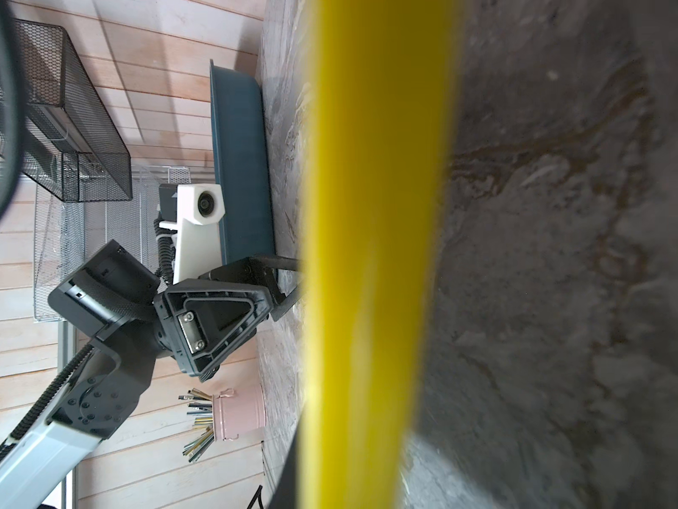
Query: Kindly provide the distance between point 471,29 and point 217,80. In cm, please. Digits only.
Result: 39.4
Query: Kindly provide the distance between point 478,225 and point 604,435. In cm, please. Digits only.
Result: 6.1
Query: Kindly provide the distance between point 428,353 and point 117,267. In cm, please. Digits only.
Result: 27.7
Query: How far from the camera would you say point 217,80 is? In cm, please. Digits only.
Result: 38.7
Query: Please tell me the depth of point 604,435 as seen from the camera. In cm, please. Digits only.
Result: 7.4
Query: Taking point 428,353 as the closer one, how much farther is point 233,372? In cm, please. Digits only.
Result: 65.4
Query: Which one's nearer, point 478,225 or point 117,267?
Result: point 478,225
